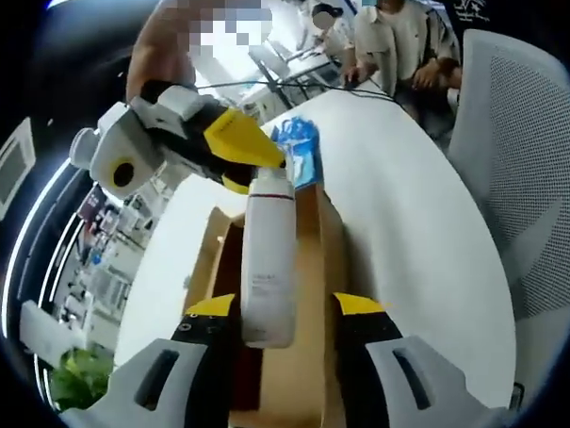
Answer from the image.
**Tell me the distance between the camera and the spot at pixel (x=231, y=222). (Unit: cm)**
31.1 cm

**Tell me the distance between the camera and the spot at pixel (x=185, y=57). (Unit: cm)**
14.5 cm

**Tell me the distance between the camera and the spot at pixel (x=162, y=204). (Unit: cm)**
228.8 cm

